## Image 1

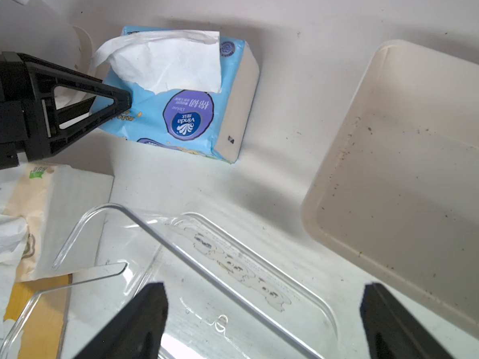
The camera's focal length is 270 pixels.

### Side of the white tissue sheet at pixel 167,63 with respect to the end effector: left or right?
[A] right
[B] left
B

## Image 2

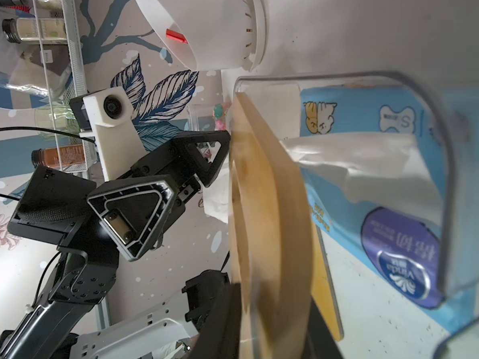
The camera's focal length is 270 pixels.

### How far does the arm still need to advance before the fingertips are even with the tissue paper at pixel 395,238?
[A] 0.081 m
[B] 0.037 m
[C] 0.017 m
B

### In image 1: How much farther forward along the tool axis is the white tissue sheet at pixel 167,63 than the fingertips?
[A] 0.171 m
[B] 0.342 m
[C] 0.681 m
A

